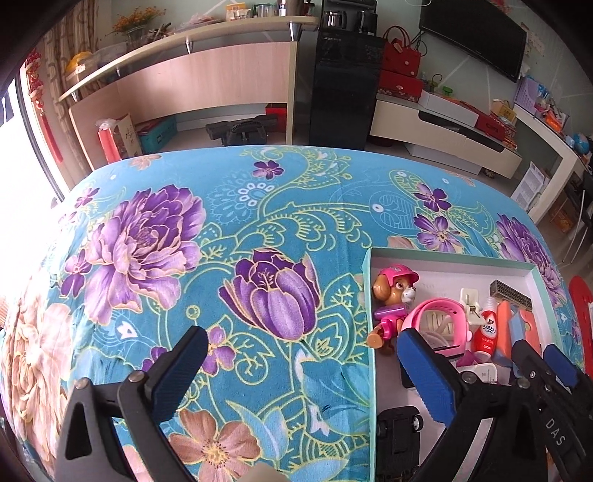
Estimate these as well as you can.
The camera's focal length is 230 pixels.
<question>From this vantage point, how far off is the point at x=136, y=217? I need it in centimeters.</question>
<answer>25.1 cm</answer>
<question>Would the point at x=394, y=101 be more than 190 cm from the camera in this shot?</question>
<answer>no</answer>
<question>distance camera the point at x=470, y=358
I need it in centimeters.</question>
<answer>15.5 cm</answer>
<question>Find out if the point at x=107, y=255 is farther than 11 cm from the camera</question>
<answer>yes</answer>
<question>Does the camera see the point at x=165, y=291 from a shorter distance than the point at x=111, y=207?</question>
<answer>yes</answer>
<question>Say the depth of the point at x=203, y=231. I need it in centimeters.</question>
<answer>24.0 cm</answer>
